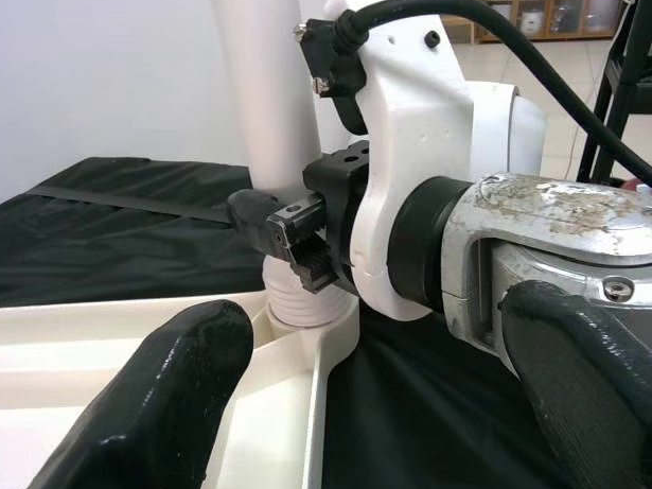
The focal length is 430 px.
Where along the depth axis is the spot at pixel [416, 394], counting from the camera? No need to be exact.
23 centimetres.
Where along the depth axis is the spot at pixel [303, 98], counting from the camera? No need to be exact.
21 centimetres.
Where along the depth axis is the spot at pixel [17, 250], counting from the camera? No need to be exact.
39 centimetres.
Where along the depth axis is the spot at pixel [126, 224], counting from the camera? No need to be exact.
41 centimetres.
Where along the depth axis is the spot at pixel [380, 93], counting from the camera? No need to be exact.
14 centimetres.
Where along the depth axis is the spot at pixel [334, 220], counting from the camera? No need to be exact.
17 centimetres.
